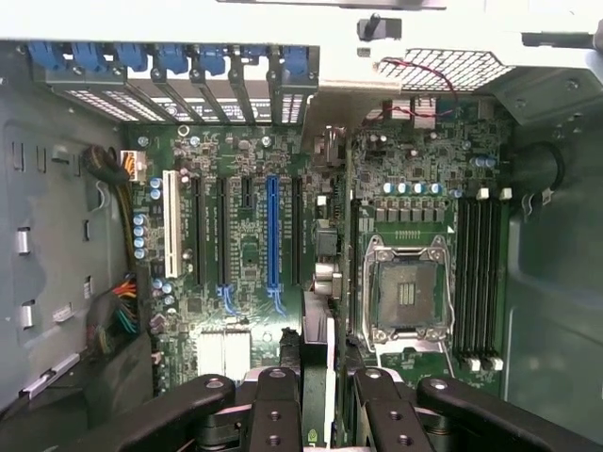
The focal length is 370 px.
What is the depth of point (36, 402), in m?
0.184
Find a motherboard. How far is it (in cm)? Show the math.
Pixel: (239, 207)
Endpoints: (135, 245), (504, 247)
Size in pixels = √((504 − 135)² + (247 − 245)²) = 369 px
Physical size ≈ 31.4 cm
Distance = focal length × physical size / size in pixels = 370 × 31.4 / 369 = 31.5 cm
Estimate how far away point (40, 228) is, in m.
0.200
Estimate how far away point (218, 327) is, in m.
0.315
